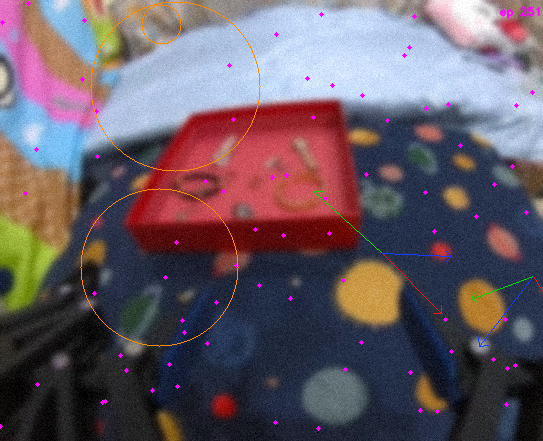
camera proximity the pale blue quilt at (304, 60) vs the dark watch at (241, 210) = The dark watch.
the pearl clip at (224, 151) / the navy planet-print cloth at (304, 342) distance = 11.3 inches.
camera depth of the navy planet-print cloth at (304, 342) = 8.6 inches.
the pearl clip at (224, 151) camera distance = 15.9 inches.
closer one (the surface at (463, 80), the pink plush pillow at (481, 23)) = The surface at (463, 80).
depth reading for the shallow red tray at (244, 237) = 10.7 inches.
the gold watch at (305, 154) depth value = 15.0 inches.
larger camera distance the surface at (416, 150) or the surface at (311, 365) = The surface at (416, 150).
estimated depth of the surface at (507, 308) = 7.5 inches.
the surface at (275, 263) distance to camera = 10.9 inches.
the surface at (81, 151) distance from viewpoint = 18.7 inches.
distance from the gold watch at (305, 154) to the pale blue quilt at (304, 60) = 13.8 inches.
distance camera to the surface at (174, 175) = 15.3 inches.
